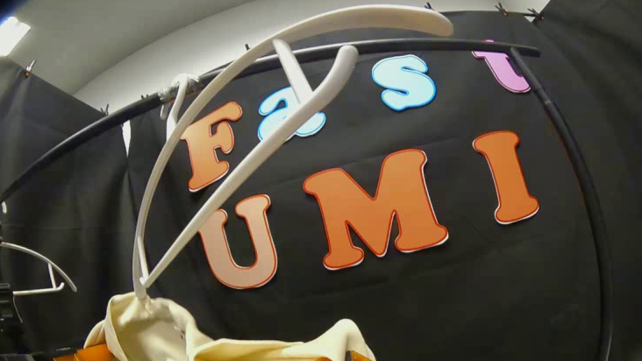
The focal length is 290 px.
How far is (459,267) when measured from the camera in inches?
27.94

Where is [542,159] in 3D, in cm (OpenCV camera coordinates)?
(72.0, -11.1, 71.3)

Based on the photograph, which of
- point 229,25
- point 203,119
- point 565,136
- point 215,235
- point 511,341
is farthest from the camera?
point 229,25

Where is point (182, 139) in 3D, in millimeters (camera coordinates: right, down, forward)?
(-597, -219, 1109)

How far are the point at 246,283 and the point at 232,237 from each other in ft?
0.622

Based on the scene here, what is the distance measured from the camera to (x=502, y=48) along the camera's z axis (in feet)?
0.949

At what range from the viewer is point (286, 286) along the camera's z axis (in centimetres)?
83.8

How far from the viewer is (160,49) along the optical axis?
1.751 metres

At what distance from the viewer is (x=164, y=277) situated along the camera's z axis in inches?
37.50

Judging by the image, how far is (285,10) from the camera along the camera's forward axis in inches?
56.53

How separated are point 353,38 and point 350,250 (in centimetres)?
98.2

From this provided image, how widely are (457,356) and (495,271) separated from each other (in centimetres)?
33.1

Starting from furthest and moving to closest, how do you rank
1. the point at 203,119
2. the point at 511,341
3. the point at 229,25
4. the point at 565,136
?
the point at 229,25 > the point at 203,119 > the point at 511,341 > the point at 565,136

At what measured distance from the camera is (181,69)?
59.16 inches

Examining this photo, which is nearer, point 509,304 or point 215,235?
point 509,304

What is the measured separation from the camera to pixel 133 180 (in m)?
1.081

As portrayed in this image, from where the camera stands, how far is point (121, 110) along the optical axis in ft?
0.880

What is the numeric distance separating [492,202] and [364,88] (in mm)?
604

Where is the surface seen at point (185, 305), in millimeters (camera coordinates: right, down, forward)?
(-563, 548, 936)

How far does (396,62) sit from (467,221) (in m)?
0.690

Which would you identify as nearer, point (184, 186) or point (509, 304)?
point (509, 304)

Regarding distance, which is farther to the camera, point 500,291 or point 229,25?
point 229,25

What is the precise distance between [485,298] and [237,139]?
3.465ft
